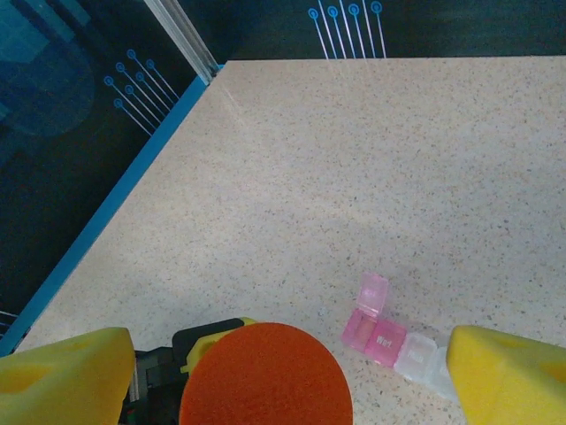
Is a right pan the correct fix for the pink lid being off-centre?
Answer: yes
Suppose the image is cut down the middle and the two halves trade places. Would the part of the pill box @ (389, 340) then sit in the left-hand half?
Answer: yes
